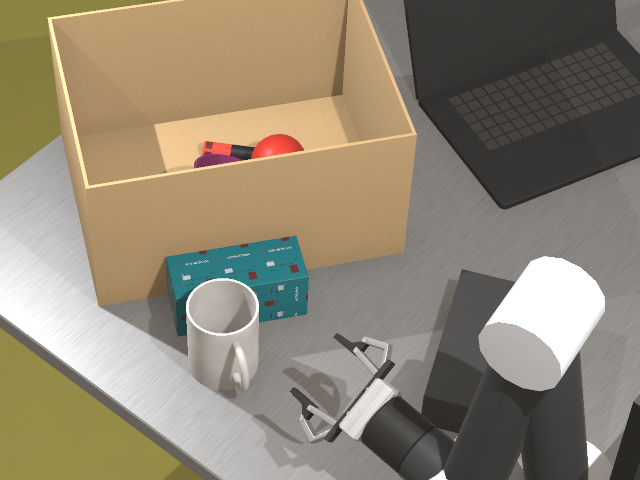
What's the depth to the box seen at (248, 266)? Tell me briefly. The camera is 6.7ft from the box seen at (248, 266).
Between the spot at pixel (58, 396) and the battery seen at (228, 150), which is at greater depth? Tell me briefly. The spot at pixel (58, 396) is more distant.
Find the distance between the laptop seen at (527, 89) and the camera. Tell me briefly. 7.7ft from the camera.
